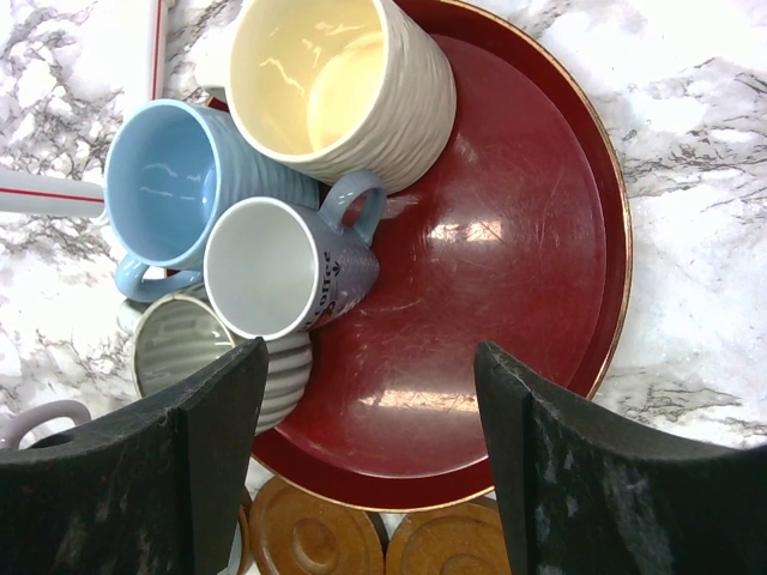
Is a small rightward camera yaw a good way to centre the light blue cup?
no
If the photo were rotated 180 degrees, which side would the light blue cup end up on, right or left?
right
